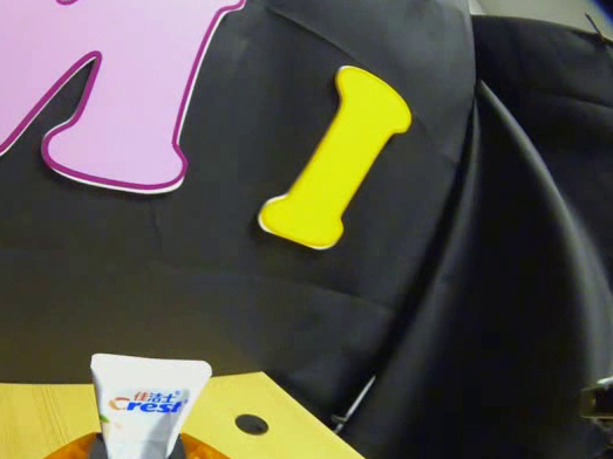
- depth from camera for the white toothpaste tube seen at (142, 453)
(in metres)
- 0.099 metres
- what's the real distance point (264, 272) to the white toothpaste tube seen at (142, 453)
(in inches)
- 17.1 inches
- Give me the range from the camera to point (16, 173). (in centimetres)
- 25.3 centimetres
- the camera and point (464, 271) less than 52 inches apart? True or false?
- true
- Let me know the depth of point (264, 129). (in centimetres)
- 43.8 centimetres
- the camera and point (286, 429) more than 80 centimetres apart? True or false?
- false
